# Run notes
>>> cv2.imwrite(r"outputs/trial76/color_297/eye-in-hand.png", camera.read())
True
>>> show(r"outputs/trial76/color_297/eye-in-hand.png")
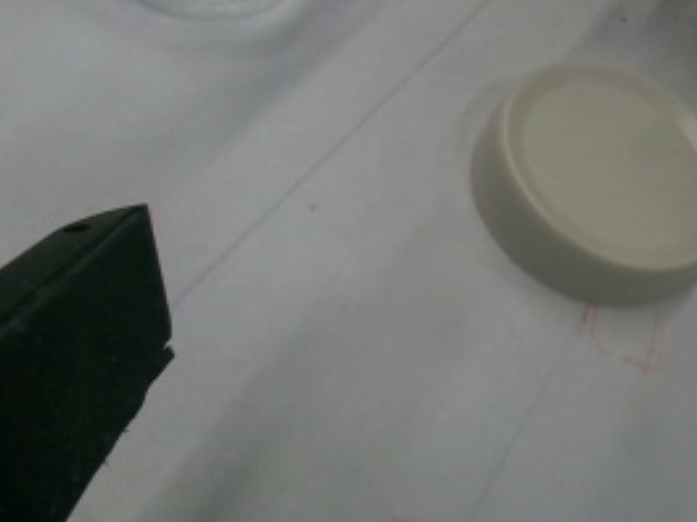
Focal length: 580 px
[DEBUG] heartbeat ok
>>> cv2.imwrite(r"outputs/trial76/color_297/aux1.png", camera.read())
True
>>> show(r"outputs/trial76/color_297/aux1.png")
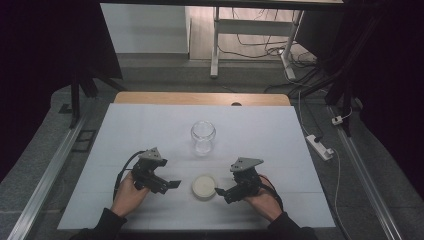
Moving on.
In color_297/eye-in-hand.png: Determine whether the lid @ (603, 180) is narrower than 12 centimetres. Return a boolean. True
